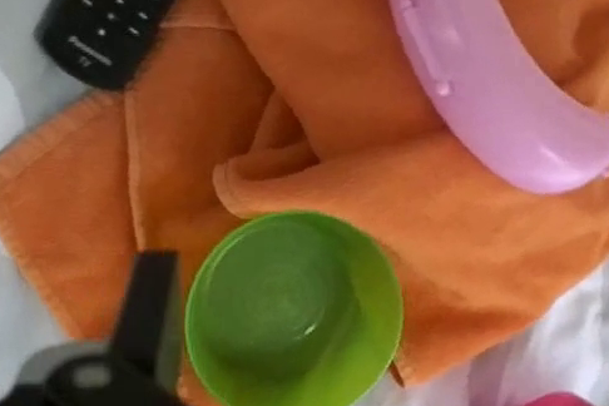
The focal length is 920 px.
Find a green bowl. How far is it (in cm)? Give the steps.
Location: (295, 317)
Opposite edges: (213, 398), (373, 238)
Span in pixels = √((373 - 213)² + (398 - 238)²) = 226 px
True span ≈ 12.5 cm
Distance from the camera = focal length · true span / span in pixels = 920 · 12.5 / 226 = 50.9 cm
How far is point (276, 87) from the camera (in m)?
0.503
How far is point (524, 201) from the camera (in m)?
0.495
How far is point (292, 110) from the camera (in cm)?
52.2
